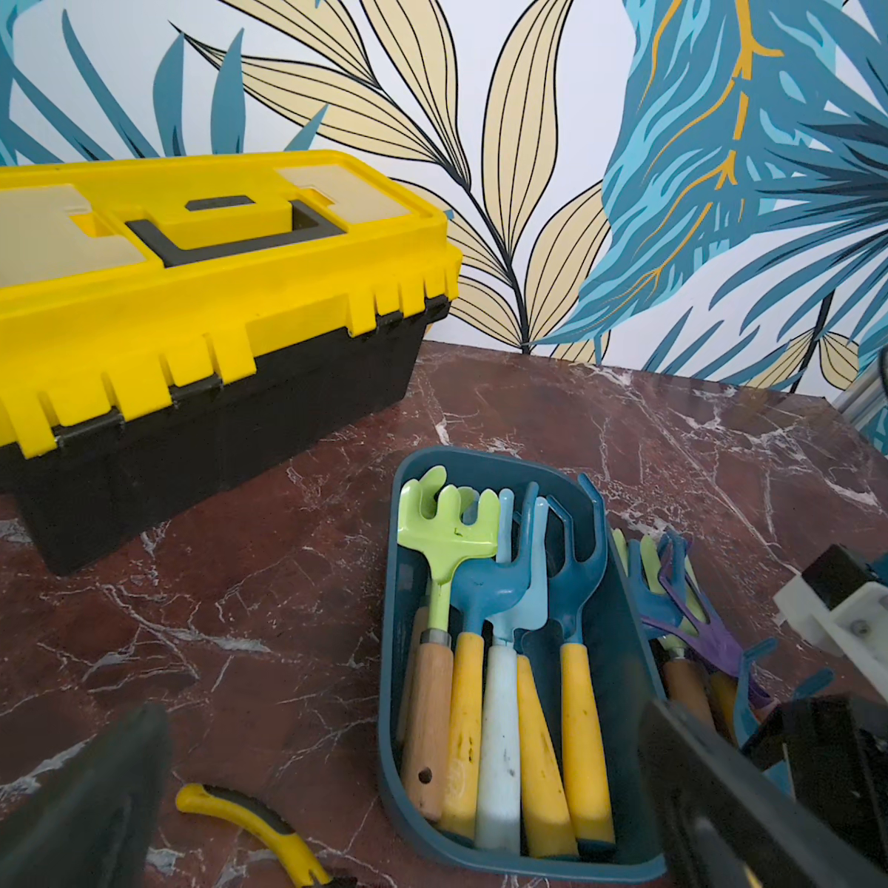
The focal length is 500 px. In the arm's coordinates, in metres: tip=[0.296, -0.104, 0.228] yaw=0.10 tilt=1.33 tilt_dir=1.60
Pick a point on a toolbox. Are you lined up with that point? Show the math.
Toolbox: pixel (124, 323)
Spot straight below the gripper: below the image
Gap right in the image ≈ -0.125 m
Gap up in the image ≈ 0.180 m
Image right, in the arm's axes = (cos(yaw), sin(yaw)) = (cos(0.10), sin(0.10)) = (0.995, 0.100)
Image up, in the arm's axes = (-sin(yaw), cos(yaw)) = (-0.100, 0.995)
Move = gap right * image right + gap up * image up = -0.125 * (0.995, 0.100) + 0.180 * (-0.100, 0.995) = (-0.142, 0.167) m
Target = tip + move = (0.296, -0.104) + (-0.142, 0.167) = (0.154, 0.063) m
Distance to move = sqrt((-0.142)^2 + 0.167^2) = 0.219 m
Lined up (within 0.02 m)? 0.219 >= 0.02, so no
